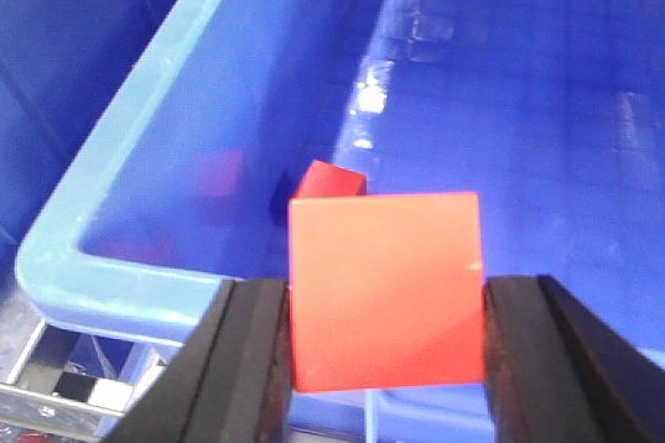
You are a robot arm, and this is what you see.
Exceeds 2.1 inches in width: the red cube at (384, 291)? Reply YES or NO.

NO.

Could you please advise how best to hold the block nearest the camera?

Grip it gently by two opposite flat sides.

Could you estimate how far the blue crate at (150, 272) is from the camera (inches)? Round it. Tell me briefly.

From where the picture was taken, the blue crate at (150, 272) is about 7 inches away.

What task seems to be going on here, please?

The gripper seems to be moving a red block into or out of a blue bin.

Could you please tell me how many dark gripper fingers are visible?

Two gripper fingers.

